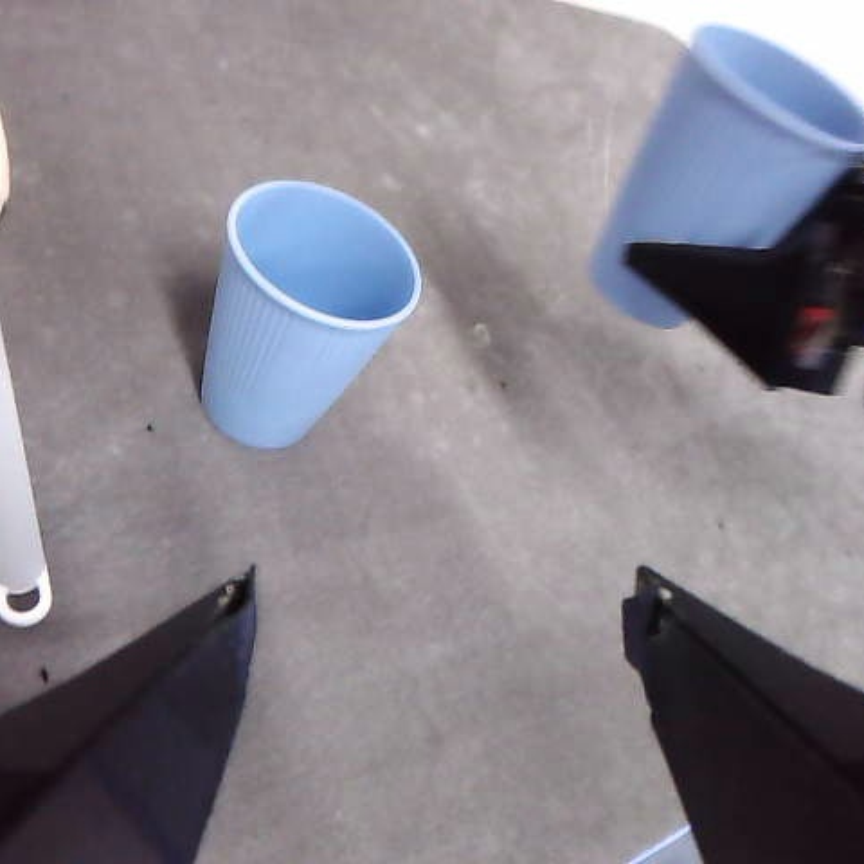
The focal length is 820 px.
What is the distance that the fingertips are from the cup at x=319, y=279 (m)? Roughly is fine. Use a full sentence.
Right now, the cup at x=319, y=279 is 0.28 meters from the gripper tips.
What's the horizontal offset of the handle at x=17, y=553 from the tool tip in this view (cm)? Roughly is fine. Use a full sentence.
Laterally, the handle at x=17, y=553 lies away from the gripper tips by 16 centimeters left.
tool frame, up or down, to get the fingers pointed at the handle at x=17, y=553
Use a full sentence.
In the end effector's frame, the vertical direction toward the handle at x=17, y=553 is down.
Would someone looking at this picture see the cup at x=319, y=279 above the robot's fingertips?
Yes.
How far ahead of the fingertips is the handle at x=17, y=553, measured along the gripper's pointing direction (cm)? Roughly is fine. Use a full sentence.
Along where the gripper points, the separation between its tips and the handle at x=17, y=553 is 15 centimeters.
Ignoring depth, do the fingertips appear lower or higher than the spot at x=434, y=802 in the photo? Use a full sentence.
The fingertips are higher in the photo.
